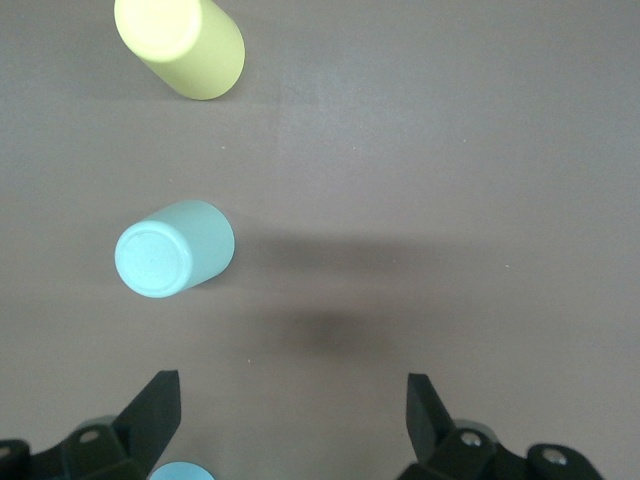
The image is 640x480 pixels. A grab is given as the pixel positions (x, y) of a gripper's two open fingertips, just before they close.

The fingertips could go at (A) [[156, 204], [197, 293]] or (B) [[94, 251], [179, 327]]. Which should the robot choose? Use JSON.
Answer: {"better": "A", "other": "slips"}

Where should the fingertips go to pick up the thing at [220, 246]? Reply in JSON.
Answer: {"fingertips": [[148, 203], [200, 297]]}

